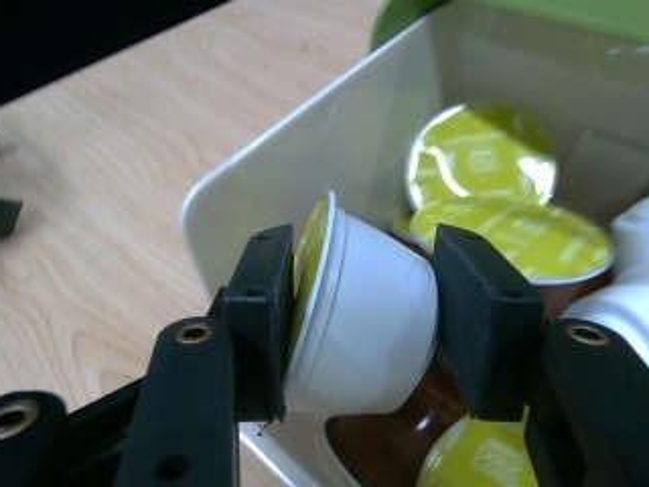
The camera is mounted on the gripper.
Find the distance between the white coffee capsule at pixel column 362, row 313 and the camera. [cm]
Answer NOT_FOUND if you can't see it.
Looks like 8.0 cm.
Is the point at column 169, row 147 nearer to the camera than the white box at pixel column 291, row 173, or the other way round? Answer NOT_FOUND if you can't see it.
The white box at pixel column 291, row 173, I think.
